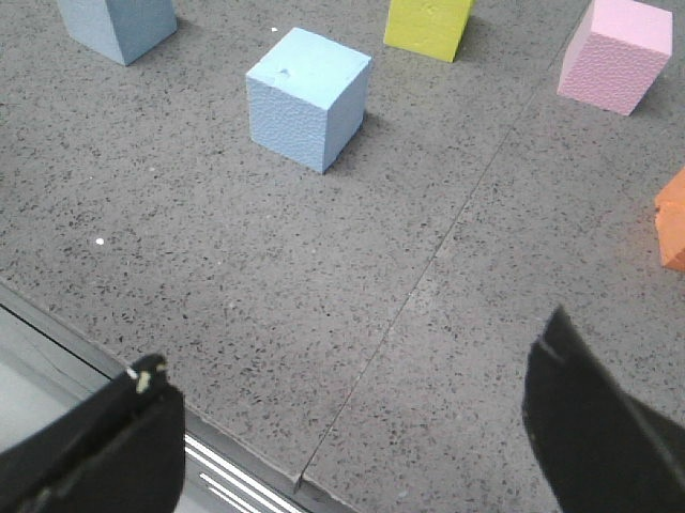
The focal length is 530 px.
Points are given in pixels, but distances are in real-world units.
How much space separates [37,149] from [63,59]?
0.311ft

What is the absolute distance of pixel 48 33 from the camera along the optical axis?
42.6 cm

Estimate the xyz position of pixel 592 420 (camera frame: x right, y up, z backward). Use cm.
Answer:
(4.2, -2.9, -8.8)

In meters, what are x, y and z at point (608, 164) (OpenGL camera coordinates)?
(0.202, 0.060, -0.398)

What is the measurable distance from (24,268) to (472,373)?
26.3cm

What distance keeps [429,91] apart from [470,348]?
0.725 feet

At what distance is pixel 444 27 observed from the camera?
426 millimetres

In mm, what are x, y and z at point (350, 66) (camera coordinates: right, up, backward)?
(7, 115, -342)

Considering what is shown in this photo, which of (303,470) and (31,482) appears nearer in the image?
(31,482)

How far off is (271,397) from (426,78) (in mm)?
289

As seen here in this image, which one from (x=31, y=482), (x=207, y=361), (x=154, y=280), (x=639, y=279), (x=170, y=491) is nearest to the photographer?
(x=31, y=482)

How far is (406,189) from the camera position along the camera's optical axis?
0.366 meters

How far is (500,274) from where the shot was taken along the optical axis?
13.15 inches

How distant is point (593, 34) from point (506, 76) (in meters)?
0.073

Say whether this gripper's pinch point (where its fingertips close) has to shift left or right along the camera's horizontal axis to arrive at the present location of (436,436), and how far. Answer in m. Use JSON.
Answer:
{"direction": "right", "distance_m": 0.047}

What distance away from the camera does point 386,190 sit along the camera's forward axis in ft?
1.194

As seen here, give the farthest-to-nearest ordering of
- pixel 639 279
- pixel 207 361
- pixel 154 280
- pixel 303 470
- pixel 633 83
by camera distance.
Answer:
pixel 633 83 → pixel 639 279 → pixel 154 280 → pixel 207 361 → pixel 303 470

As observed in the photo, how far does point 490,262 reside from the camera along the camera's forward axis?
0.339 m

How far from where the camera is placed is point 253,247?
0.329 meters

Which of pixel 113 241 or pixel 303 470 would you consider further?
pixel 113 241

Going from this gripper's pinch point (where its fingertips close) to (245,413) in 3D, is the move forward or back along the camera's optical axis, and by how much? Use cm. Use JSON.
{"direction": "forward", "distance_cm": 15.5}

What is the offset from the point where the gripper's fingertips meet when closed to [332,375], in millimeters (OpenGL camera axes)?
(-7, -40, -171)

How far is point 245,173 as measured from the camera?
362 millimetres

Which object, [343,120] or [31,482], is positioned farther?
[343,120]

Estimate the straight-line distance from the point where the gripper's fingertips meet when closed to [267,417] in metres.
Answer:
0.170

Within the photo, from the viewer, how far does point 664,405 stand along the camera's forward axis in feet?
0.966

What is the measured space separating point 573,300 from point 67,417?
305 millimetres
